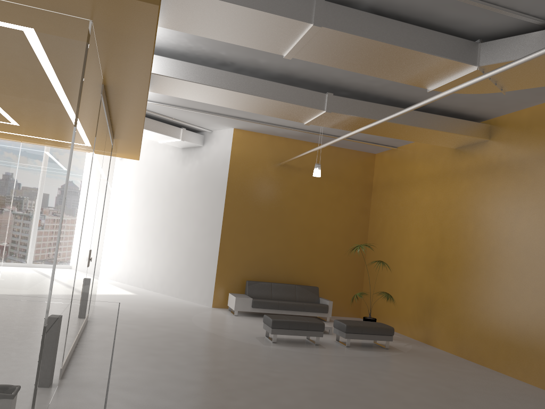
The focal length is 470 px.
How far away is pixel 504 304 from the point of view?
26.3 feet

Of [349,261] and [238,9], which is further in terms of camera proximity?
[349,261]

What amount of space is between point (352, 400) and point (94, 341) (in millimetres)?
3806

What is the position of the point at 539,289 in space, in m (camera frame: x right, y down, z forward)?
(4.17, 1.33, 7.36)

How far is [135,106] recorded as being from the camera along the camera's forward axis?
6192 millimetres

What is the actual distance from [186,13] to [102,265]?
12064 millimetres

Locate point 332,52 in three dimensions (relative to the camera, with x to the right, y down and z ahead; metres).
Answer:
(0.73, -1.86, 5.78)

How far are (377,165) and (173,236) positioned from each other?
5.94 meters

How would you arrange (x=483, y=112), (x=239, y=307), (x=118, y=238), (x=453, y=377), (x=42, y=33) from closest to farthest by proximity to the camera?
(x=42, y=33), (x=453, y=377), (x=483, y=112), (x=239, y=307), (x=118, y=238)

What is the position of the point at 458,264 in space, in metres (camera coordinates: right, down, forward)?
(3.64, 1.17, 9.23)

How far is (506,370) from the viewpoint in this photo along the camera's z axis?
7.78 m

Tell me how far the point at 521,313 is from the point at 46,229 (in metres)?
7.21

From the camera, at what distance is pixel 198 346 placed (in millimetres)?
7339

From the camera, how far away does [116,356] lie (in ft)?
20.6

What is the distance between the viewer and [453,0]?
5.06 meters

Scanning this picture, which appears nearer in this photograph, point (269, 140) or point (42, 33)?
point (42, 33)

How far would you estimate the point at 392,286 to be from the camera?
1139 centimetres

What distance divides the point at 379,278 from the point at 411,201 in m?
2.23

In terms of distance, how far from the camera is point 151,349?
6.81 meters

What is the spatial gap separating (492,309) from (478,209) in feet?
6.11

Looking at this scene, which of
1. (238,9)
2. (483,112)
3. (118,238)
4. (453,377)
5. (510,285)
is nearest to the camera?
(238,9)

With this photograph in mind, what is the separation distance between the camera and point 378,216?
41.0 feet

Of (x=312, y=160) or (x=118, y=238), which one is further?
(x=118, y=238)
